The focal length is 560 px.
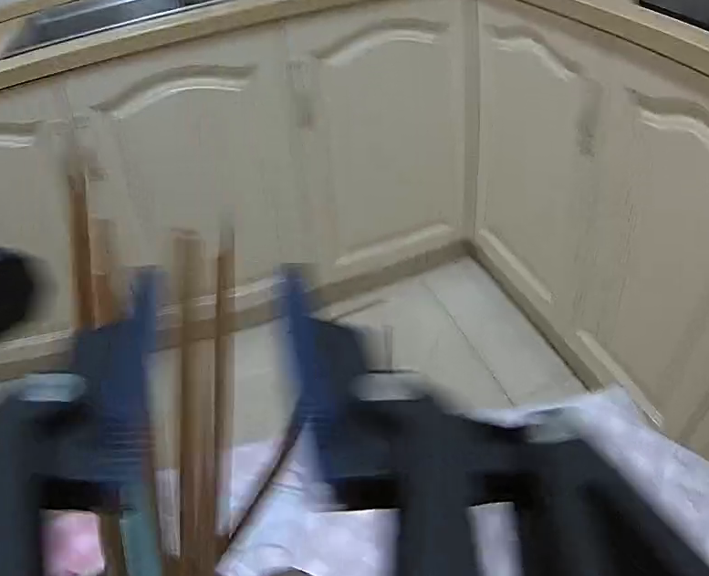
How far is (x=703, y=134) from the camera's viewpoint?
2.202 feet

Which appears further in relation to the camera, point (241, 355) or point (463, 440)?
point (241, 355)

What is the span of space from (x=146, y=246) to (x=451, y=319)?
750mm

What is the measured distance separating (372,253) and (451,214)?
0.23 meters

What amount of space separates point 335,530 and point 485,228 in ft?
3.88

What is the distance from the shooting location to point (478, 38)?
110.5 centimetres

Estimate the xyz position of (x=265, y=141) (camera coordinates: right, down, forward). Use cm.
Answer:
(-17.7, -29.1, 109.0)

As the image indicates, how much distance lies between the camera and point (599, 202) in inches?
37.50

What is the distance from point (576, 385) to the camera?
1194 mm

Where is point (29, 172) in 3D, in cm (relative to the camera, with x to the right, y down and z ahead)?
(-61.7, -20.2, 93.4)

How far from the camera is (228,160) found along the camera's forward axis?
108.3 centimetres

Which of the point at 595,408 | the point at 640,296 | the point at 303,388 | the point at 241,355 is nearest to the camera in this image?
the point at 303,388

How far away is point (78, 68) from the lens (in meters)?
0.86

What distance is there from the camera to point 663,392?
0.92 meters

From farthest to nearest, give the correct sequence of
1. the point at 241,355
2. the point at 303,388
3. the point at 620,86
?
the point at 241,355, the point at 620,86, the point at 303,388

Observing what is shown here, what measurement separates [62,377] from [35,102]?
100.2 cm

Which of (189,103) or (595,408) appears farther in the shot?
(189,103)

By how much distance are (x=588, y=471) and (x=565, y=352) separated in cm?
124.2

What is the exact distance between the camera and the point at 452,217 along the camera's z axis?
1437mm

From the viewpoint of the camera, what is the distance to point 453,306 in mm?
1442

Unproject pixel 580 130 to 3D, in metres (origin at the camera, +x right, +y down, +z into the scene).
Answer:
(0.415, -0.251, 0.929)

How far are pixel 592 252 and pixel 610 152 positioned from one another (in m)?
0.21

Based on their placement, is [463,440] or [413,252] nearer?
[463,440]
